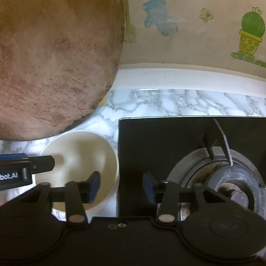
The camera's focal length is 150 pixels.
- Which is the more faraway one, the cream bowl @ (82, 151) or the black gas stove @ (166, 139)? Use a full sentence.
- Looking at the cream bowl @ (82, 151) and the black gas stove @ (166, 139), the one further back is the black gas stove.
- Which is the more faraway one, the large round wooden board @ (33, 71) or point (186, 37)? Use a full sentence.
- Looking at the large round wooden board @ (33, 71) and point (186, 37), the one further back is point (186, 37).
- Which is the more faraway one, point (183, 20) or point (185, 64)? Use a full sentence.
- Looking at point (183, 20) and point (185, 64), the one further back is point (185, 64).
- Which is the more faraway one, point (138, 31) or point (85, 37)? Use a full sentence.
- Looking at point (138, 31) and point (85, 37), the one further back is point (138, 31).
- If I'm looking through this camera, how far away is point (61, 118)? Use a full sentence.
- The z-distance from the camera to point (61, 118) is 22.2 cm.
- How far does the black gas stove @ (166, 139) sit from the cream bowl @ (82, 151)? Use a full sentence.
- The black gas stove @ (166, 139) lies at a distance from the cream bowl @ (82, 151) of about 13.3 cm.
- What's the distance from my viewpoint to point (58, 103)? Use a full sentence.
- The distance from the camera to point (58, 103) is 19.4 cm.
